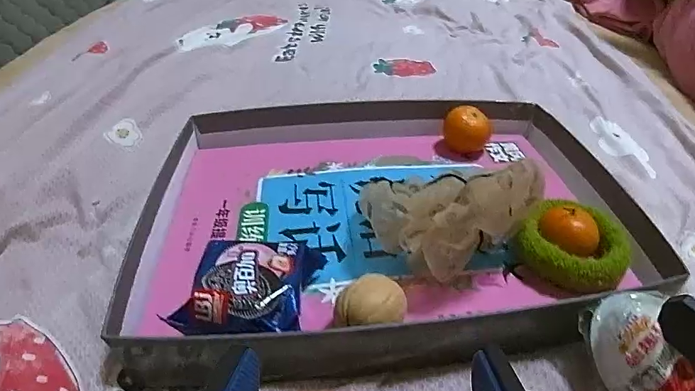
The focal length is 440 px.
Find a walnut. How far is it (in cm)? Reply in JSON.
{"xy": [371, 300], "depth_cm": 18.7}
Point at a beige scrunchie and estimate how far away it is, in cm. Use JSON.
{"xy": [451, 207], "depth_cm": 21.1}
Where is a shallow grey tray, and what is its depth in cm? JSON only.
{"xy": [611, 186], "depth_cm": 27.2}
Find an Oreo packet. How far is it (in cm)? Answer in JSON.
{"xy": [242, 289], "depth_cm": 18.9}
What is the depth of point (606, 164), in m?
0.349
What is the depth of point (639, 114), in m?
0.442
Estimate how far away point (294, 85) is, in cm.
43.9
